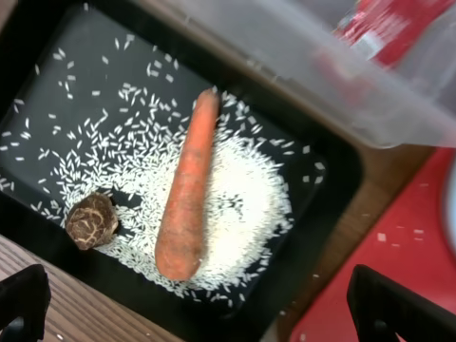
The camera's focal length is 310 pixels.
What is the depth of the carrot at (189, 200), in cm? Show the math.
Real size ~ 14.5 cm
Opposite edges: (173, 280), (213, 92)
Size in pixels = sqrt((213 - 173)**2 + (280 - 92)**2) = 192 px
Distance = focal length * real size / size in pixels = 310 * 14.5 / 192 = 23.4 cm
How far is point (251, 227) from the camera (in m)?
0.26
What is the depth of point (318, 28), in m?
0.16
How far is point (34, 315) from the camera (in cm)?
8.7
